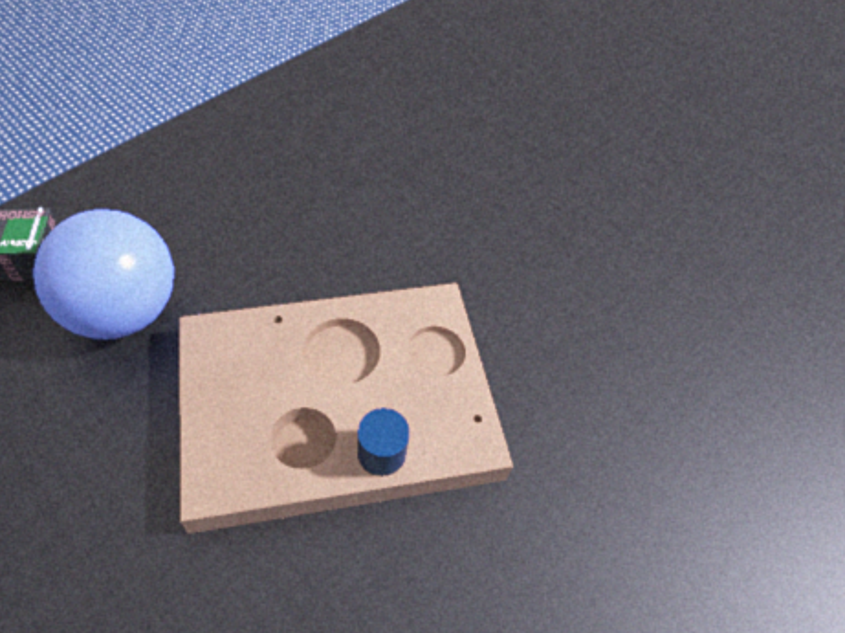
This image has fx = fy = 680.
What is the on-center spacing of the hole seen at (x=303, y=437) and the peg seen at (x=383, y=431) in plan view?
~38 millimeters
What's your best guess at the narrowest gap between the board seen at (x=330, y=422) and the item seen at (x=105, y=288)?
~10 millimeters
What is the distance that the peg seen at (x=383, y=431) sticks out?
~24 millimeters
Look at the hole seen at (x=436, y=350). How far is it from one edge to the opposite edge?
~31 millimeters
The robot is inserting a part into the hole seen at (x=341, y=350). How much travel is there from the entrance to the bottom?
~7 millimeters
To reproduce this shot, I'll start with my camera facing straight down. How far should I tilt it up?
~35 degrees
